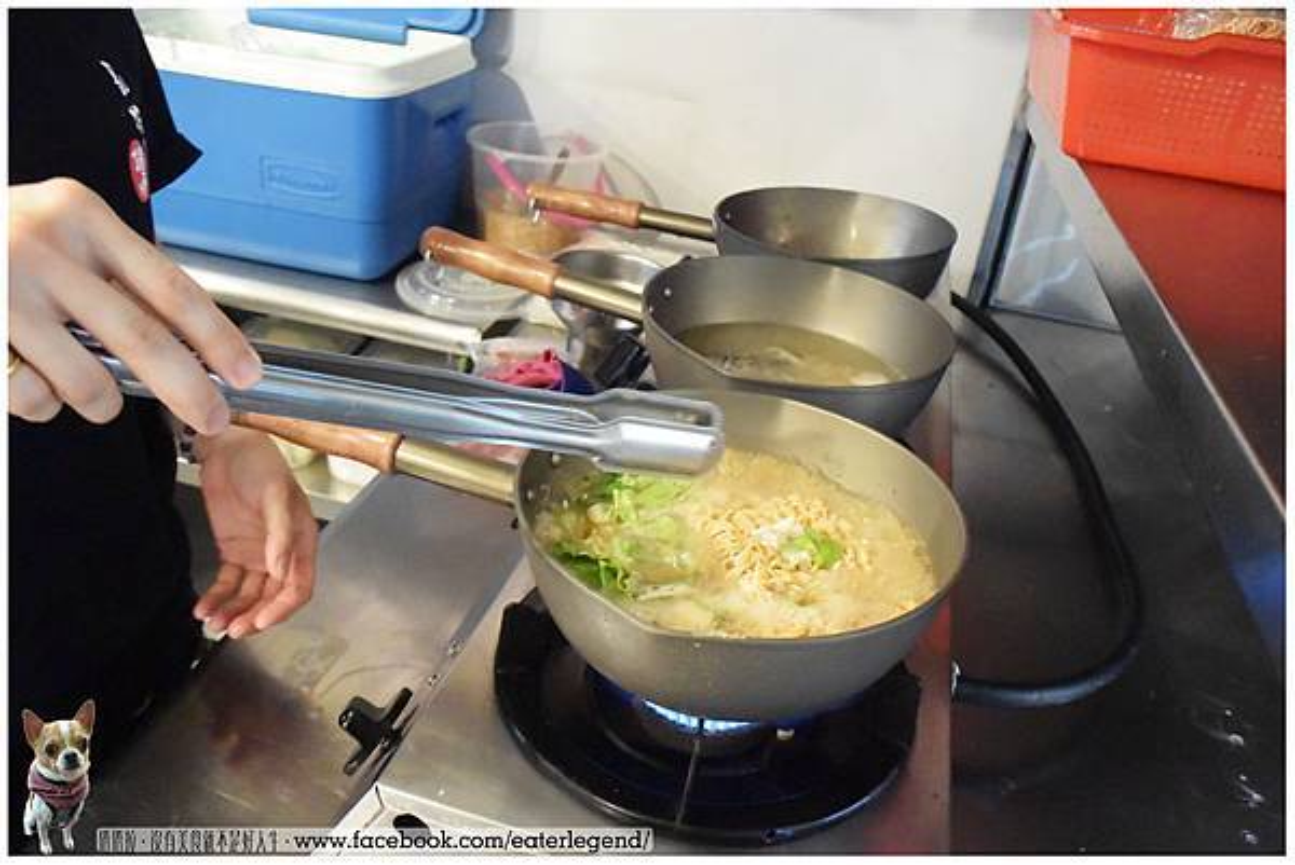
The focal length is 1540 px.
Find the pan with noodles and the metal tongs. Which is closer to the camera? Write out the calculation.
Pan with noodles: at (687, 540), depth ≈ 79.6 cm
Metal tongs: at (467, 406), depth ≈ 62.6 cm
Compare the depths: 62.6 < 79.6
Closer to the camera: metal tongs
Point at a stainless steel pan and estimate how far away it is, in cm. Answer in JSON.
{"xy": [704, 656], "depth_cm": 66.3}
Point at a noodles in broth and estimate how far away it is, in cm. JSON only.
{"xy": [739, 548], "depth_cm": 78.6}
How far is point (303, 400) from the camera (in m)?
0.626
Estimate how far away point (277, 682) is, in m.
0.886
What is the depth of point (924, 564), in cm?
78.0
